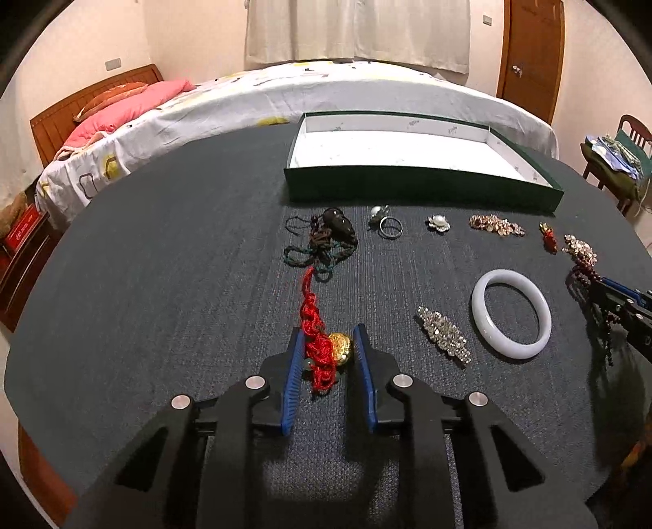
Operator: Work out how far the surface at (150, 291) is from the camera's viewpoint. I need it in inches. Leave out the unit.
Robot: 6.5
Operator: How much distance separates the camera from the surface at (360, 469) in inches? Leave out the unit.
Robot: 3.6
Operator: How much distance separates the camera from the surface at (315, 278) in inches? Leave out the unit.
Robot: 6.6
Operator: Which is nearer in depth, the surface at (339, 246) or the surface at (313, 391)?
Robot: surface at (313, 391)
